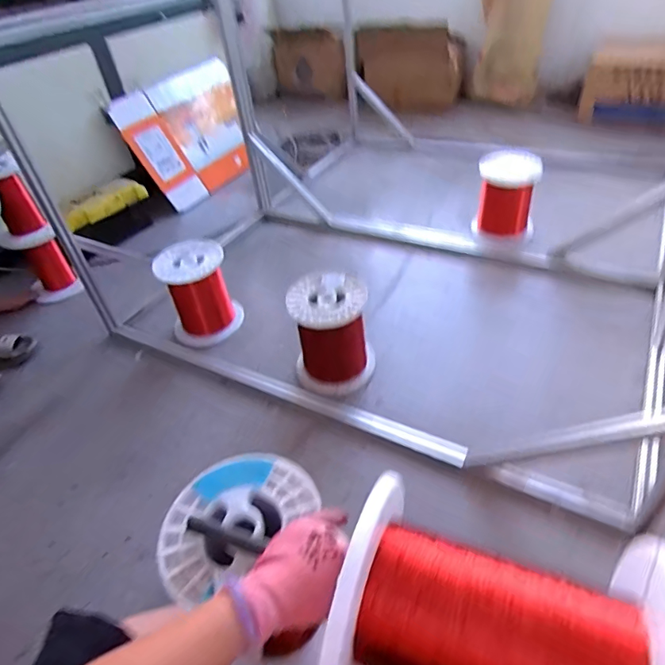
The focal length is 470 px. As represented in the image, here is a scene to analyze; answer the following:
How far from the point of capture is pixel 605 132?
7.352 feet

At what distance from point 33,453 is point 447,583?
1174 millimetres

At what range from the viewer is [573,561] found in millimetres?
884

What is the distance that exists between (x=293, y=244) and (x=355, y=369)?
685 mm

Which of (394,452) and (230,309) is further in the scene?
(230,309)

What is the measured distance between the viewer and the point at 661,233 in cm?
140.1

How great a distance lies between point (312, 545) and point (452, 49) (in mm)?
2605

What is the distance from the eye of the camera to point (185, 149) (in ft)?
6.68

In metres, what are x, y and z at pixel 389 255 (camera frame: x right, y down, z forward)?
(0.195, -0.267, 1.636)

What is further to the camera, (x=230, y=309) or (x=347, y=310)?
(x=230, y=309)

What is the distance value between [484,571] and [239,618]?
198 mm

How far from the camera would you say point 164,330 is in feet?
4.79

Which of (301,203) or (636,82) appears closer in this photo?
(301,203)

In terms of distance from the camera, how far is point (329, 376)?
46.99 inches

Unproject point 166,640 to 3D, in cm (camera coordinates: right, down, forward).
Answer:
(-12.2, 22.7, 34.9)

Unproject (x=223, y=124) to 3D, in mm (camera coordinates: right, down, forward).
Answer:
(-548, -1046, 2386)

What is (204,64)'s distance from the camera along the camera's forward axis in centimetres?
216.4

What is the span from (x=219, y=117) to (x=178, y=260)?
4.542 feet

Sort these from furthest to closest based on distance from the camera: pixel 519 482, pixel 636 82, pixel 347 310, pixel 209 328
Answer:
1. pixel 636 82
2. pixel 209 328
3. pixel 347 310
4. pixel 519 482

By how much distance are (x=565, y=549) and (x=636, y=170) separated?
174.5 cm

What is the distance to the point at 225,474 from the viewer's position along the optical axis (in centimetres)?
54.5

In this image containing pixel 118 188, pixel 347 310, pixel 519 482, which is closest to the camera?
pixel 519 482

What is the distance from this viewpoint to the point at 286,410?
1190 mm
